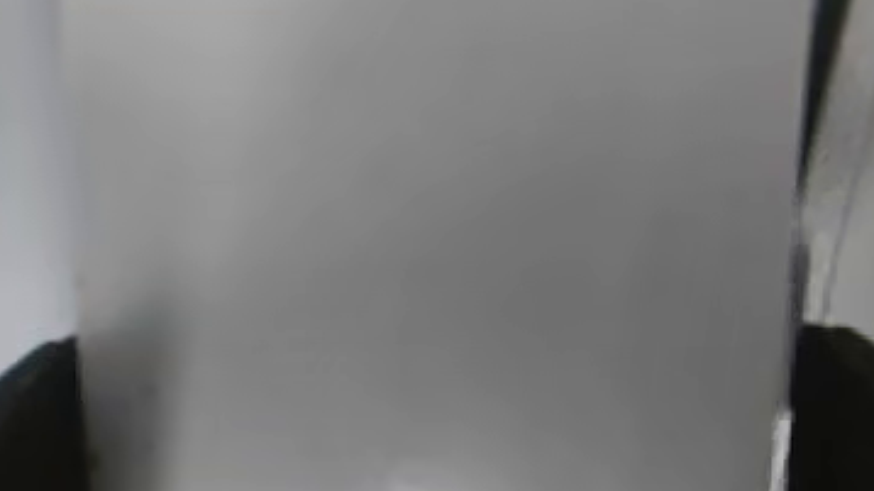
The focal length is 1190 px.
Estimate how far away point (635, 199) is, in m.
0.097
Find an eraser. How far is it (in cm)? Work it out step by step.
Pixel: (435, 255)
Edge pixels: (79, 285), (789, 285)
Size in the image = 789 − 79 = 710 px
Physical size ≈ 6.1 cm
Depth = focal length × physical size / size in the image = 1190 × 6.1 / 710 = 10.2 cm
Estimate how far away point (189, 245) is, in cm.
10.2
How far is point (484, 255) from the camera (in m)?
0.099
